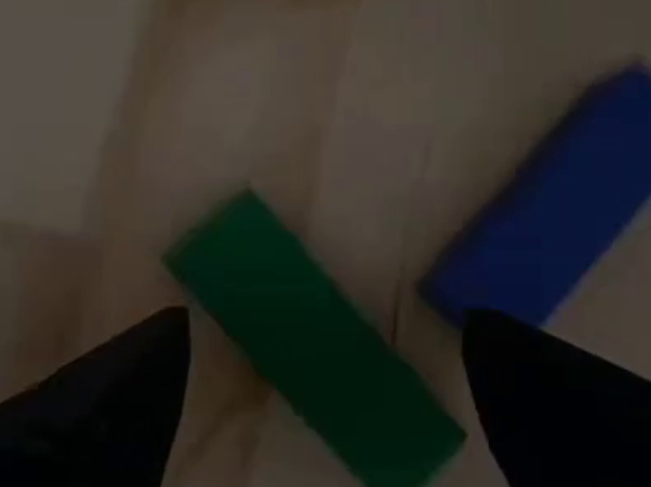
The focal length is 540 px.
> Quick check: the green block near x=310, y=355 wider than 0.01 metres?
Yes
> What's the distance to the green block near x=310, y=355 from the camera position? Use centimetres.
It's 11.6 centimetres away.
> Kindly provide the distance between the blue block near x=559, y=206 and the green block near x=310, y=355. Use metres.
Best guess: 0.066 metres.
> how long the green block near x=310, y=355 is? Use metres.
It's 0.076 metres long.
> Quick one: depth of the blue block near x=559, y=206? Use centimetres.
Roughly 12.2 centimetres.
